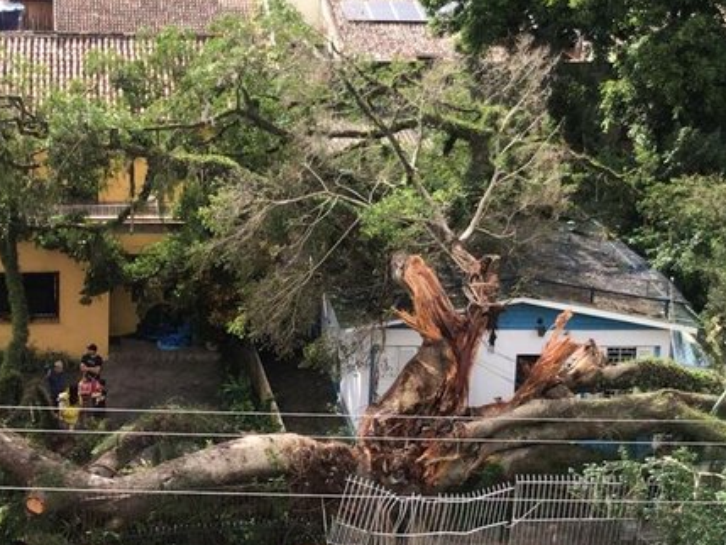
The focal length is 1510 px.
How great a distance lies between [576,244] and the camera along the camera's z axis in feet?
82.3

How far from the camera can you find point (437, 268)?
21973 millimetres

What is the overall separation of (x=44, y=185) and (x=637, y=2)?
11.8 metres

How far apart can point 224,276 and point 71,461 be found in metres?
6.48

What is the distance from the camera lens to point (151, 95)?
77.7ft

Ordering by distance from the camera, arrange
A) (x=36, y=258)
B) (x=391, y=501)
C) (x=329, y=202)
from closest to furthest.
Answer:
1. (x=391, y=501)
2. (x=329, y=202)
3. (x=36, y=258)

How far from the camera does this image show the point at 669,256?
25300 mm

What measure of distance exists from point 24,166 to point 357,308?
5.54m

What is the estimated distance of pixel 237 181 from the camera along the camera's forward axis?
72.1ft

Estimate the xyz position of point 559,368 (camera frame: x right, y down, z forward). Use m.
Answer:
(2.50, 1.22, 19.17)

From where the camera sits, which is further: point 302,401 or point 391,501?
point 302,401

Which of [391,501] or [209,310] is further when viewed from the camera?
[209,310]

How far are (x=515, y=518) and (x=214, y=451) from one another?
3.79 meters

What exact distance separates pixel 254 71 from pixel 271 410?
5074 millimetres

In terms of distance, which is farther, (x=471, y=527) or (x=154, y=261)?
(x=154, y=261)

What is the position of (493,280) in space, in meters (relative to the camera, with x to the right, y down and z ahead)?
(1.68, 0.10, 19.40)

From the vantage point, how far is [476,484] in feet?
62.9

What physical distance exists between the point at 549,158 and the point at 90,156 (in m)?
6.85

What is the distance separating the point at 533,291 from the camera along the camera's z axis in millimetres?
22041

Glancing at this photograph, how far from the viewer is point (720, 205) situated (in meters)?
25.3

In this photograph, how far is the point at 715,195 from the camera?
25.3m

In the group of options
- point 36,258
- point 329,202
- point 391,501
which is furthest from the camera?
point 36,258

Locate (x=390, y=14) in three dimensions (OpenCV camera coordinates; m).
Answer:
(0.66, -6.32, 37.06)
